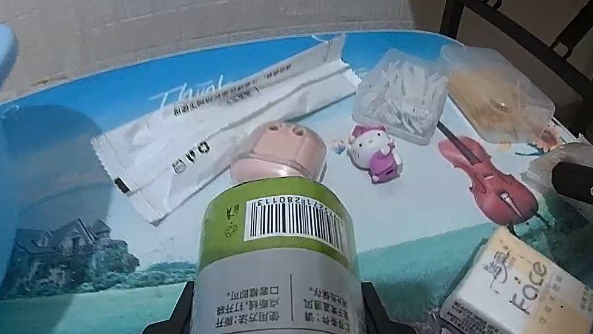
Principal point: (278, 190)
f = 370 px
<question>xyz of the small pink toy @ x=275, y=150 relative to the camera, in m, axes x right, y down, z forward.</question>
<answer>[-0.002, -0.021, 0.172]</answer>
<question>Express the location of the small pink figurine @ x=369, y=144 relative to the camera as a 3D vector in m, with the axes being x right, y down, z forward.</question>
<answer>[0.048, -0.027, 0.192]</answer>
